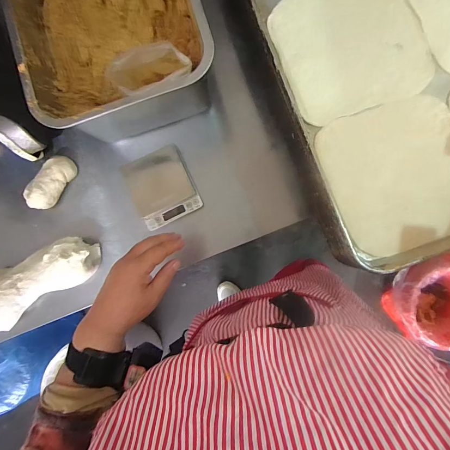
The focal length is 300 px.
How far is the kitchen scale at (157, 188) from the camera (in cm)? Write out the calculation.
Endpoints: (145, 155), (176, 220)
True size ≈ 12.6 cm
Apparent size = √((176 - 145)² + (220 - 155)²) = 72 px
Distance from the camera = focal length · true size / apparent size = 300 · 12.6 / 72 = 52.5 cm
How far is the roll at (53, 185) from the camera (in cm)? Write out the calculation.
Endpoints: (68, 157), (31, 208)
True size ≈ 11.1 cm
Apparent size = √((68 - 31)² + (208 - 157)²) = 63 px
Distance from the camera = focal length · true size / apparent size = 300 · 11.1 / 63 = 52.9 cm
